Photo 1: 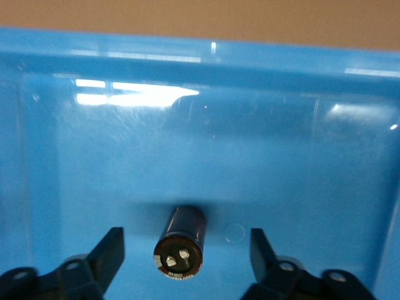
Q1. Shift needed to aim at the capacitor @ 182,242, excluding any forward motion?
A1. 0.1 cm left and 1.4 cm up.

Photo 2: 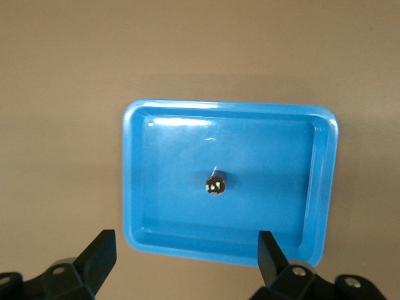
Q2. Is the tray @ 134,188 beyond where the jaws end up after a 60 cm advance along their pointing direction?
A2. No.

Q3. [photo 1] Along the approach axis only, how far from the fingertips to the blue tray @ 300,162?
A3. Around 1.2 cm.

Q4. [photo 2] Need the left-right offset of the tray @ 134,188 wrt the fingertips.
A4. 10.7 cm left.

